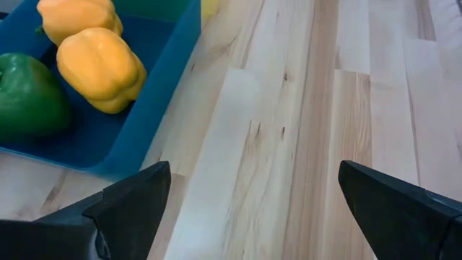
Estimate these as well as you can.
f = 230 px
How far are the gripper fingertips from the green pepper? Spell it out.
Twenty-one centimetres.

